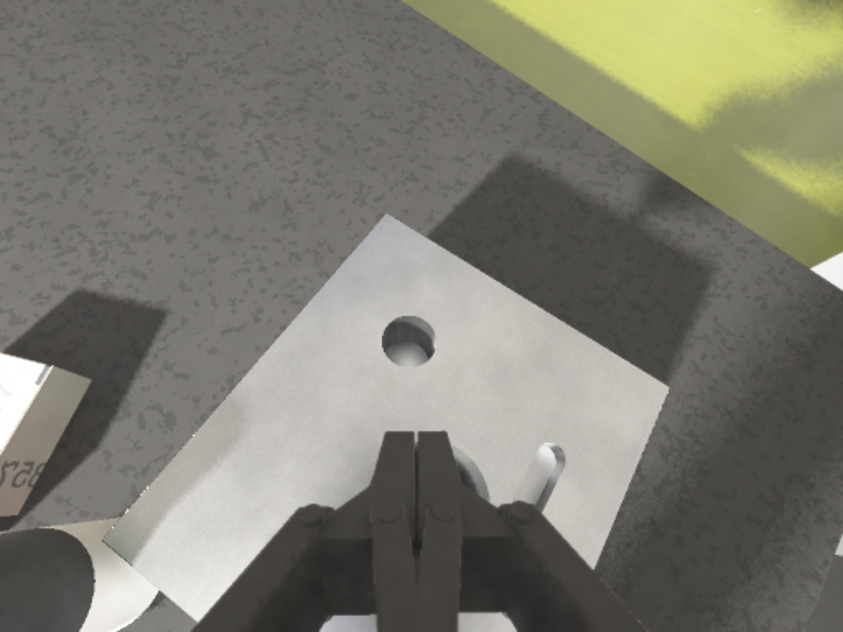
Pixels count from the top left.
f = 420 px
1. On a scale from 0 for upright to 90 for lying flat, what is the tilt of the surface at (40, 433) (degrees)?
0 degrees
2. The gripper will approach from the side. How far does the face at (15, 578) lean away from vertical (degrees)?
24 degrees
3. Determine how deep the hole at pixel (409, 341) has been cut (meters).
0.04 m
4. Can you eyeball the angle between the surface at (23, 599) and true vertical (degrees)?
25 degrees
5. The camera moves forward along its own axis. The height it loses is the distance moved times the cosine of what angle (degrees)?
22 degrees
